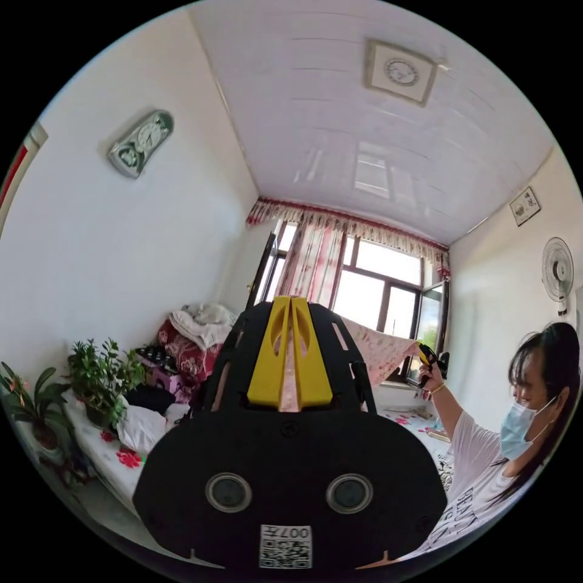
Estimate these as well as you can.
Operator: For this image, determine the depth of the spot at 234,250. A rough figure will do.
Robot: 210 cm
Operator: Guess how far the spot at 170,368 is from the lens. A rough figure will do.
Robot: 101 cm
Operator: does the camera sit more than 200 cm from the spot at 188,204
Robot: no
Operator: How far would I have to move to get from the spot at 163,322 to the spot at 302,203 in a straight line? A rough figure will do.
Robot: 220 cm
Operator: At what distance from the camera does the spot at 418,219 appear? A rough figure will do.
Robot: 175 cm
